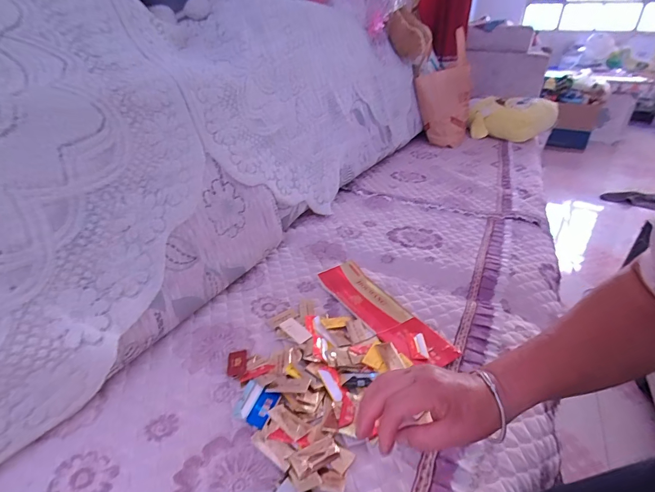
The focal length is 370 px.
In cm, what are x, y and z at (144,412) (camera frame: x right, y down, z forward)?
(-22.3, 20.3, 44.6)

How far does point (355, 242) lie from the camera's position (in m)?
0.850

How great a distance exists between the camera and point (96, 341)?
0.414m

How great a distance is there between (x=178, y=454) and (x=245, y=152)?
47.2 centimetres

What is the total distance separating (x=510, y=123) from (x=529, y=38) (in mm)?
780

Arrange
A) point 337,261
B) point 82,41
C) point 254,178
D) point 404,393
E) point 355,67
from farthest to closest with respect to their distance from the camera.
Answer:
point 355,67 > point 337,261 > point 254,178 > point 82,41 > point 404,393

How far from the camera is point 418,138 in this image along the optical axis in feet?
5.784

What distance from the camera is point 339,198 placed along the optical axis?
108.2cm

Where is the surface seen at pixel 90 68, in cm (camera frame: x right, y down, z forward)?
(-27.5, -20.6, 42.5)

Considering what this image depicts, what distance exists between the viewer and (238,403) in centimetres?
46.1

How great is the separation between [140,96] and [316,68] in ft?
2.014

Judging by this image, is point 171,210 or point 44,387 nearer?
point 44,387

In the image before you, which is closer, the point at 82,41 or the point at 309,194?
the point at 82,41

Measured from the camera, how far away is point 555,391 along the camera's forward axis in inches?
13.71

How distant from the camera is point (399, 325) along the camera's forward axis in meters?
0.602

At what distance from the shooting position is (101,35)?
0.460 metres

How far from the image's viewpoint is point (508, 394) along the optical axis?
0.346 meters

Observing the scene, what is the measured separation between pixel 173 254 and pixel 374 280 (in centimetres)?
36.9

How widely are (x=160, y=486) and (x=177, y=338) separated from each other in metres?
0.216

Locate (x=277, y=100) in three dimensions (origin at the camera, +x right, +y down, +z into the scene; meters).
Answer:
(-0.107, -0.315, 0.793)

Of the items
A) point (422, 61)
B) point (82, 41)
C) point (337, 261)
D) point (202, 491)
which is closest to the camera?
point (202, 491)

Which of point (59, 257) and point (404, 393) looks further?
point (59, 257)

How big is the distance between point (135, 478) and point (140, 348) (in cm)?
15.6
